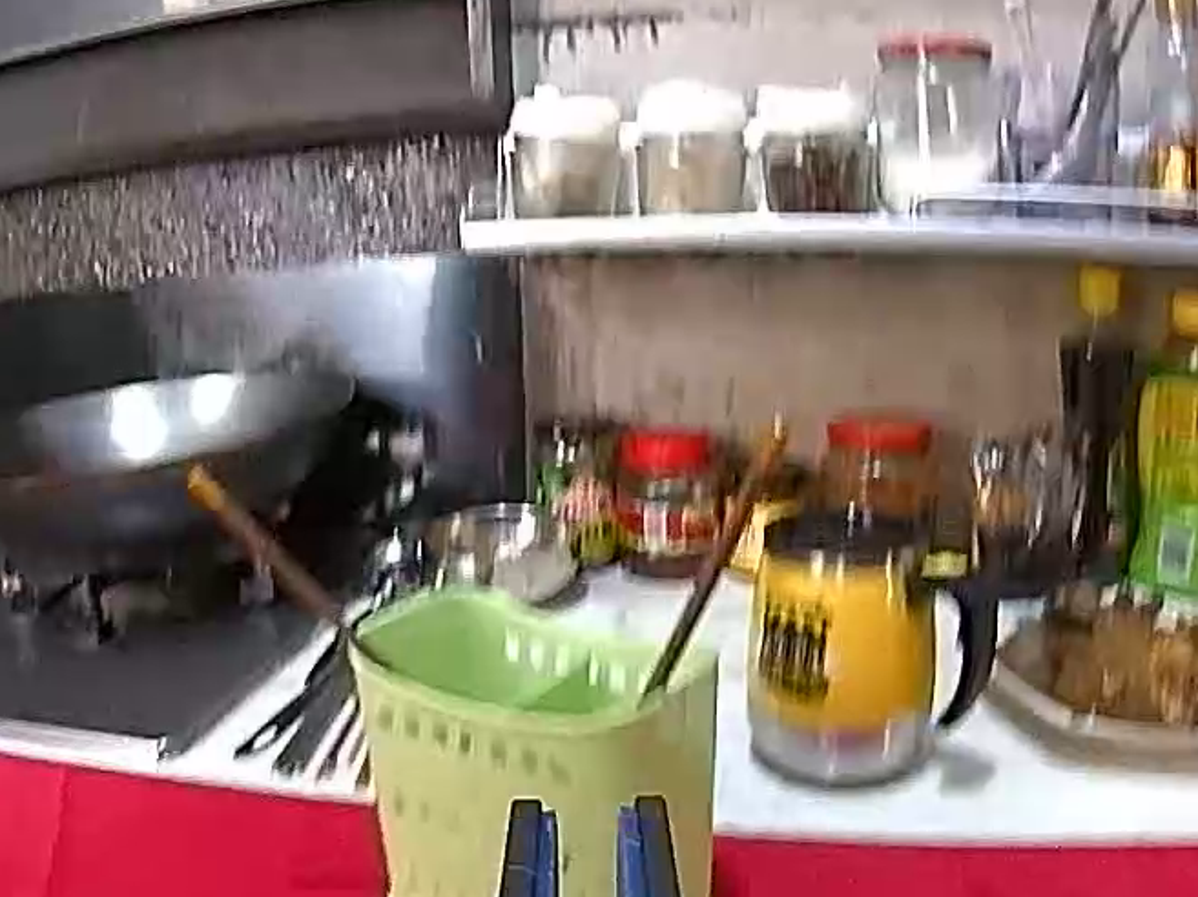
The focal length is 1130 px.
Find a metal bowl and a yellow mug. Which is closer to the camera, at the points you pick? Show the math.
Metal bowl: pixel (511, 544), depth: about 86.2 cm
Yellow mug: pixel (845, 593), depth: about 54.9 cm
Compare the depths: 54.9 < 86.2
Answer: yellow mug
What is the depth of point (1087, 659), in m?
0.645
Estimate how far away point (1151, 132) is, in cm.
69.8
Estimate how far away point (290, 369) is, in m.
0.978
